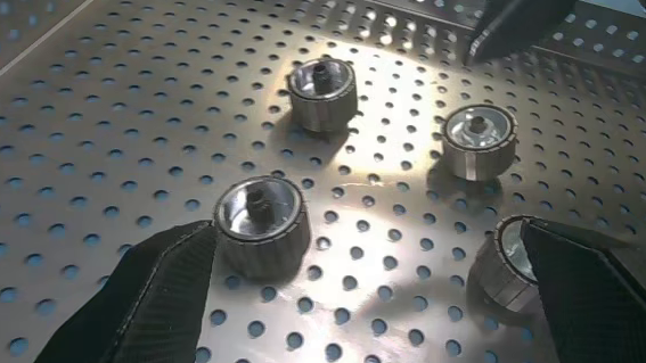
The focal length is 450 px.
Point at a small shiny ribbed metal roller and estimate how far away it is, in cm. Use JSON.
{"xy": [321, 84], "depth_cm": 22.3}
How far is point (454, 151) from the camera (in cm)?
21.7
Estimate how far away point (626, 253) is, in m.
0.075
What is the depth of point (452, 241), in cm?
20.4
